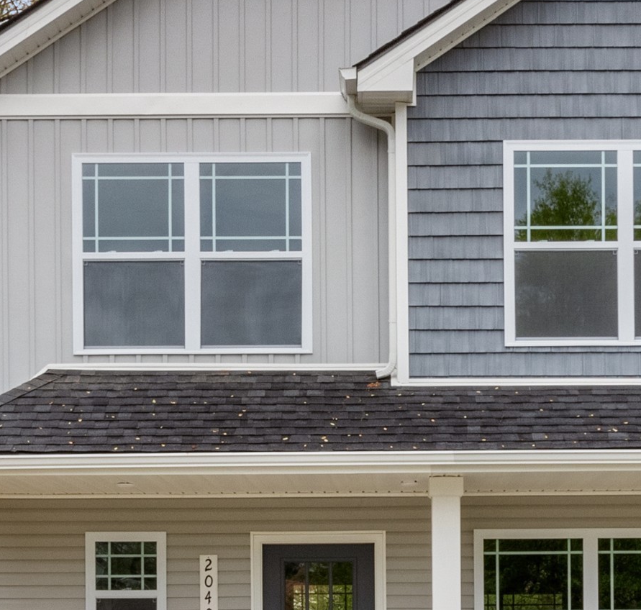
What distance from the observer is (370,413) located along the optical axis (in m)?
10.1

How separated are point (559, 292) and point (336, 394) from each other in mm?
1873

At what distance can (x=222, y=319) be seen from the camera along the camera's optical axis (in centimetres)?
1120

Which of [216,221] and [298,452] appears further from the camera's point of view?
[216,221]

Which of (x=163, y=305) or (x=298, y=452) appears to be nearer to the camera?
(x=298, y=452)

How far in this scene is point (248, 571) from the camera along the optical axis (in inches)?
420

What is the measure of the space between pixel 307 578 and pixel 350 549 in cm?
40

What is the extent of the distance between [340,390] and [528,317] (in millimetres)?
1538

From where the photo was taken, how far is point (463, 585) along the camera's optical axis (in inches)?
416

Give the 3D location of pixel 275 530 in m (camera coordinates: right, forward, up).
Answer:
(-0.34, 10.71, -1.70)

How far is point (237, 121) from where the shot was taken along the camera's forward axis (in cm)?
1140

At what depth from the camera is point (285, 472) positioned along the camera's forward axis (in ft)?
30.9

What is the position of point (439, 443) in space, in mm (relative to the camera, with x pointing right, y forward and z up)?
(798, 9482, -926)

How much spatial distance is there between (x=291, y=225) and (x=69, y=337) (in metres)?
1.92

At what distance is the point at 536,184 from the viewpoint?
10.9 m

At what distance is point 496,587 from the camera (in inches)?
415

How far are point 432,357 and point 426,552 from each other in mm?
1481

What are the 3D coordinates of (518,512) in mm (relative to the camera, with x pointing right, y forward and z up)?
(1482, 10563, -1554)

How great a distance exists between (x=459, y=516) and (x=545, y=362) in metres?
1.68

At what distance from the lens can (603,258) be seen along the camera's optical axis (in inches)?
425

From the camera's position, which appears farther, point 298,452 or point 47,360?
point 47,360
